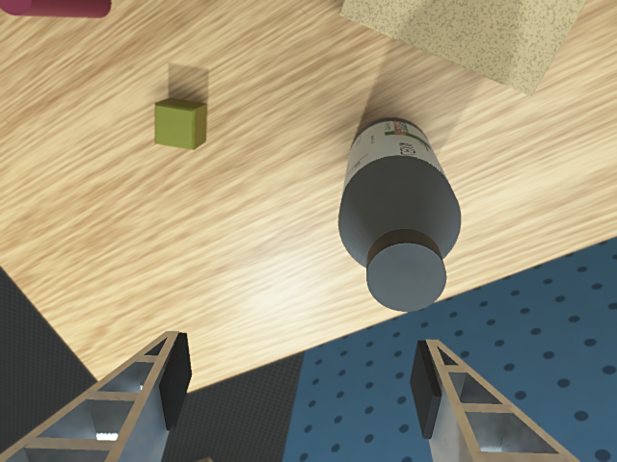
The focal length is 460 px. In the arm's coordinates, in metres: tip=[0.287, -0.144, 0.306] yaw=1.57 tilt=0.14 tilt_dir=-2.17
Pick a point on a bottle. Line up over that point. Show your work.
Bottle: at (398, 214)
Spot straight below the gripper: (342, 164)
Error right in the image ~ 0.030 m
Error up in the image ~ 0.023 m (measured in the arm's xy plane; from this camera angle, the point appears below the landing spot)
Image right, in the arm's axes = (cos(yaw), sin(yaw)) = (cos(1.57), sin(1.57)) = (0.001, 1.000)
Image up, in the arm's axes = (-sin(yaw), cos(yaw)) = (-1.000, 0.001)
Move = error right * image right + error up * image up = 0.030 * (0.001, 1.000) + 0.023 * (-1.000, 0.001) = (-0.023, 0.030) m
Target = tip + move = (0.287, -0.144) + (-0.023, 0.030) = (0.264, -0.114) m
Distance to move = sqrt((-0.023)**2 + 0.030**2) = 0.038 m
Lined up to begin with (within 0.02 m)? 0.038 >= 0.02, so no
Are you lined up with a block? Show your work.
Block: at (180, 123)
Spot straight below the gripper: (342, 164)
Error right in the image ~ -0.111 m
Error up in the image ~ 0.030 m
Image right, in the arm's axes = (cos(yaw), sin(yaw)) = (cos(1.57), sin(1.57)) = (0.001, 1.000)
Image up, in the arm's axes = (-sin(yaw), cos(yaw)) = (-1.000, 0.001)
Move = error right * image right + error up * image up = -0.111 * (0.001, 1.000) + 0.030 * (-1.000, 0.001) = (-0.030, -0.111) m
Target = tip + move = (0.287, -0.144) + (-0.030, -0.111) = (0.257, -0.255) m
Distance to move = sqrt((-0.030)**2 + (-0.111)**2) = 0.115 m
Lined up (within 0.02 m)? 0.115 >= 0.02, so no
